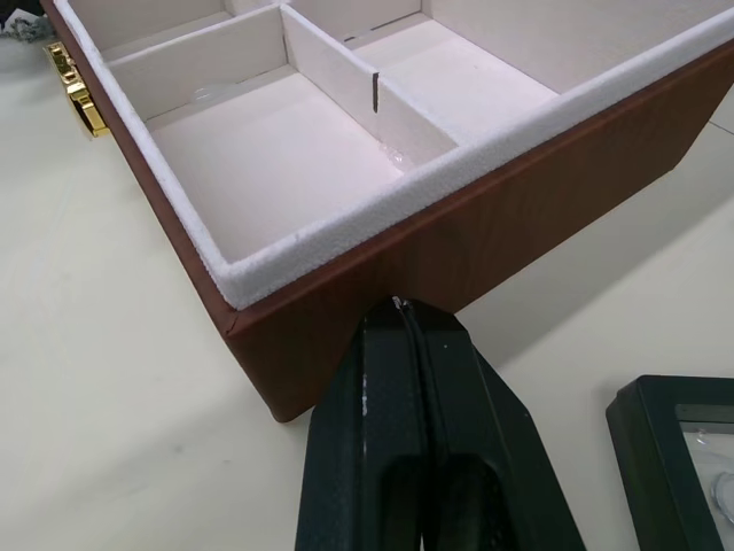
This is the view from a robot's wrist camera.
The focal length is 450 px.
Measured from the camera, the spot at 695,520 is 8.5 cm away.
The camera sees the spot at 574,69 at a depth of 18.1 cm.
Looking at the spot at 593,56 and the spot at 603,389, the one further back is the spot at 593,56.
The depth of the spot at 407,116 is 14.7 cm.
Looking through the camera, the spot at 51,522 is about 10.2 cm away.
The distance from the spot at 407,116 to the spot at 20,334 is 13.6 cm.
